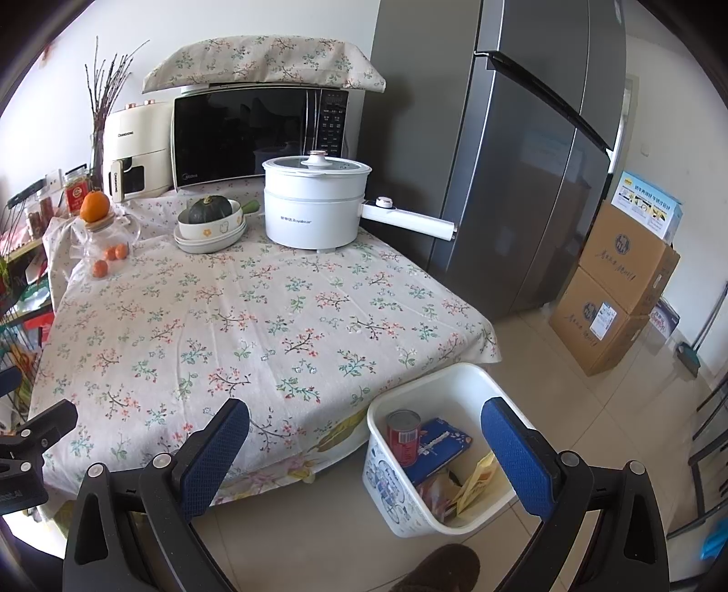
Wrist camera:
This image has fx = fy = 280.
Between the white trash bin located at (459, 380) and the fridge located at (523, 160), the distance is 55.5 centimetres.
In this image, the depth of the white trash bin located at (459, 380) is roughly 45.8 centimetres.
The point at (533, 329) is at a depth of 99.6 centimetres.
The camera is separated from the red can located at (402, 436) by 37.9 centimetres.
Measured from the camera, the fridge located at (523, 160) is 53.0 centimetres away.
